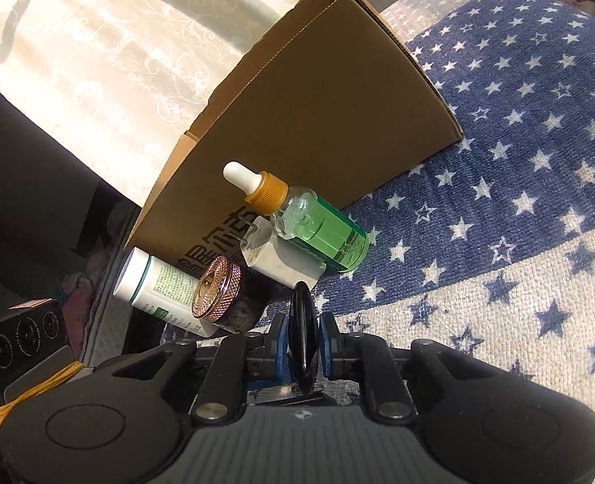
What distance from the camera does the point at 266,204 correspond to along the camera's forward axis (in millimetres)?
157

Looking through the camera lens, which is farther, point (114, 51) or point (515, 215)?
point (114, 51)

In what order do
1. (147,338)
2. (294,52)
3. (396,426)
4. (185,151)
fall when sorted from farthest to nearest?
1. (147,338)
2. (185,151)
3. (294,52)
4. (396,426)

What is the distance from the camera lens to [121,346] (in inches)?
62.32

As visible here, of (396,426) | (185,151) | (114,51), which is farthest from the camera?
(114,51)

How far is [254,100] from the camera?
0.505 feet

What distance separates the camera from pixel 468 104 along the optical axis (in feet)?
0.559

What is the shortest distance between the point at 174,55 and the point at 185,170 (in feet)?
1.853

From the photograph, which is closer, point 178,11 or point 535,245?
point 535,245

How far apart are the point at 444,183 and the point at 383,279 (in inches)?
2.57

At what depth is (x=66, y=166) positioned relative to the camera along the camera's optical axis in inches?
81.39

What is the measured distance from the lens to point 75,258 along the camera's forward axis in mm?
2957

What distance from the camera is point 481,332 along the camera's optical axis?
0.107 meters

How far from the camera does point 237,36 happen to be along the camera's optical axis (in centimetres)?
78.0

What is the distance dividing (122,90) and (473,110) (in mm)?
622

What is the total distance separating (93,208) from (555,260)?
3059 millimetres

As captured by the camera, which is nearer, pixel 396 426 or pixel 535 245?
pixel 396 426

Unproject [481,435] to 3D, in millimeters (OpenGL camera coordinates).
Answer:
(35, -37, -43)

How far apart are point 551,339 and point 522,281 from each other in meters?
0.028

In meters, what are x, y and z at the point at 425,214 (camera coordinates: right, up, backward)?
(0.071, 0.015, -0.163)

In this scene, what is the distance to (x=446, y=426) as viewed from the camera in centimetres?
4.8

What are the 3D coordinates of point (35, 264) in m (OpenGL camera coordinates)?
(-3.257, -0.268, -2.854)

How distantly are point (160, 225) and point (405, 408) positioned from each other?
24.4cm
